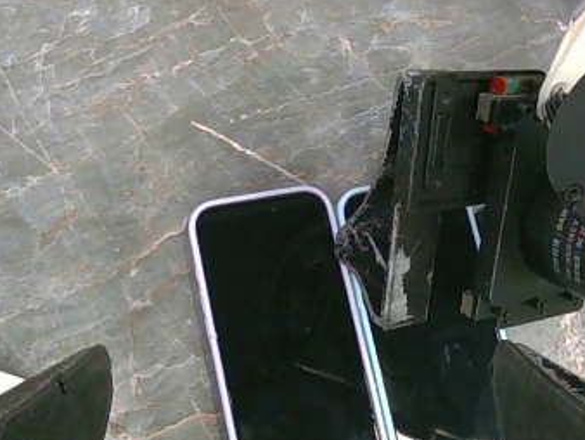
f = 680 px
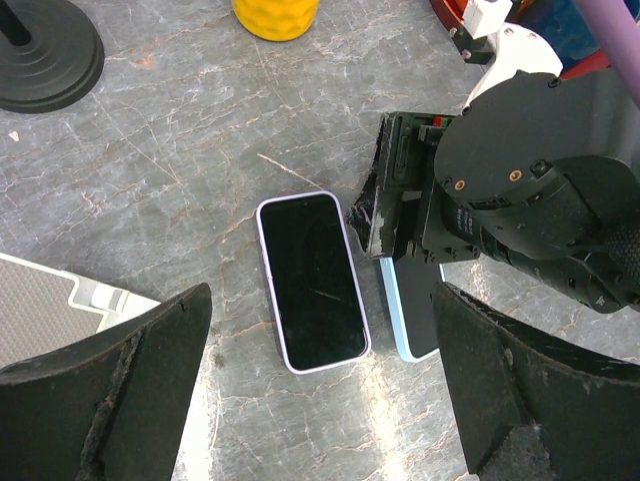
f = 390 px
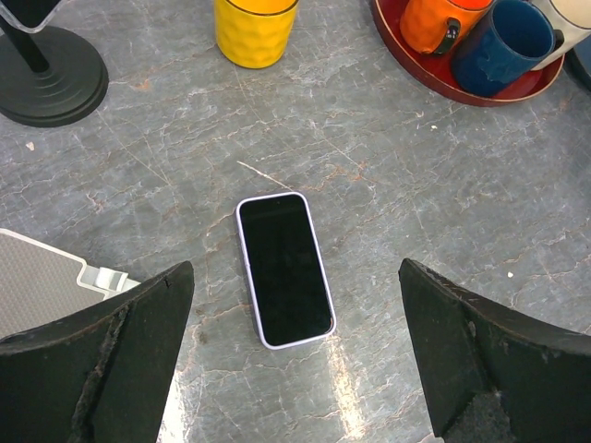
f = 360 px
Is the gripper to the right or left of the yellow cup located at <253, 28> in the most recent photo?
right
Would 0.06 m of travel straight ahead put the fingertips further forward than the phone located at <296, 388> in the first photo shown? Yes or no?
no
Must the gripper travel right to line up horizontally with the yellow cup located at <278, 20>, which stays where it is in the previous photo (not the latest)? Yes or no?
no
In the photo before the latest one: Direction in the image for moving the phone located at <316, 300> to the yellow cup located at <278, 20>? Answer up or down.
up
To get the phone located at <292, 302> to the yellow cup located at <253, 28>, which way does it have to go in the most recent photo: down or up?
up
